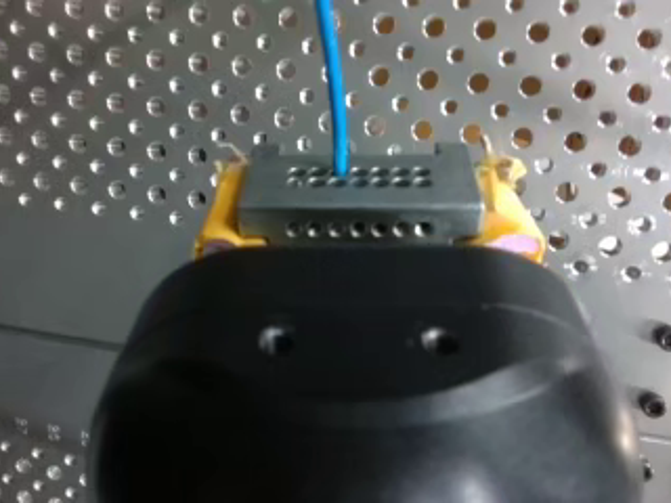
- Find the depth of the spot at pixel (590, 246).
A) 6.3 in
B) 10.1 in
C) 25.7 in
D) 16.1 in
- B
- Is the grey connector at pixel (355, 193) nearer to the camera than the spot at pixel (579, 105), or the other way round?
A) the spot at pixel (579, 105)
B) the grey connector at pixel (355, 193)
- B
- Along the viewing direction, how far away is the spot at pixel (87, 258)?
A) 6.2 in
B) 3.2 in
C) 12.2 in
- C
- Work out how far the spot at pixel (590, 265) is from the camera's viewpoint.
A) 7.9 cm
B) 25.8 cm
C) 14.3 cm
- B
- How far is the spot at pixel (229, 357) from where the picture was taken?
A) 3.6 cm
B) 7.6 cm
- B
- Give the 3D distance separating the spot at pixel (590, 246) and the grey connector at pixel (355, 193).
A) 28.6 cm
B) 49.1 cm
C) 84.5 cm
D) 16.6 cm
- D
